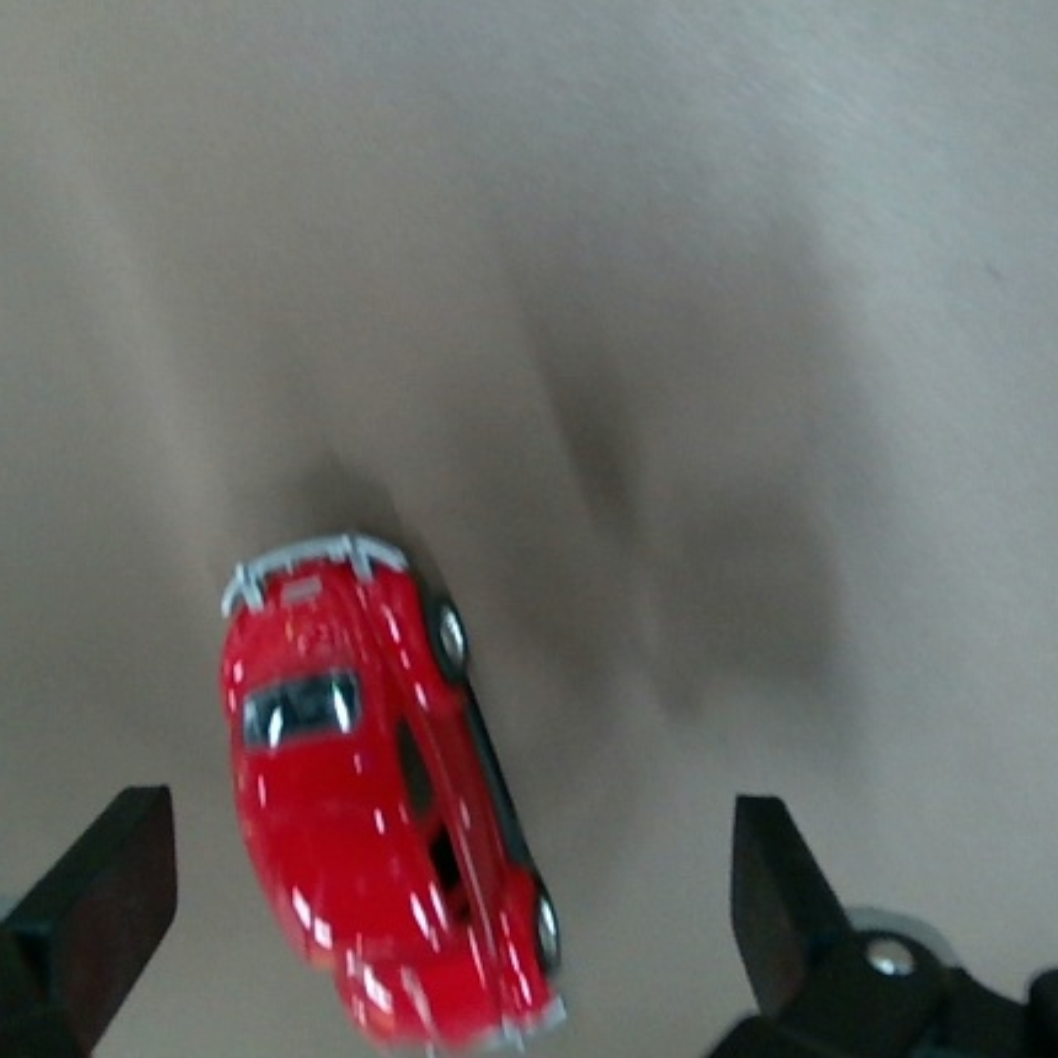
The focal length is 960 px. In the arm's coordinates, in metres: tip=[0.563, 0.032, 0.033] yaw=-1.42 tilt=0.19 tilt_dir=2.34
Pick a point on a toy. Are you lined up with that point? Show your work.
Toy: at (380, 823)
Spot straight below the gripper: (499, 717)
Error right in the picture ~ -0.016 m
Error up in the picture ~ -0.006 m
Picture right, in the arm's axes = (cos(yaw), sin(yaw)) = (cos(-1.42), sin(-1.42)) = (0.150, -0.989)
Picture up, in the arm's axes = (-sin(yaw), cos(yaw)) = (0.989, 0.150)
Move = error right * picture right + error up * picture up = -0.016 * (0.150, -0.989) + (-0.006) * (0.989, 0.150) = (-0.008, 0.015) m
Goal = tip + move = (0.563, 0.032) + (-0.008, 0.015) = (0.555, 0.047) m
Length of the move = sqrt((-0.008)**2 + 0.015**2) = 0.017 m
Lined up (within 0.02 m)? 0.017 < 0.02, so yes
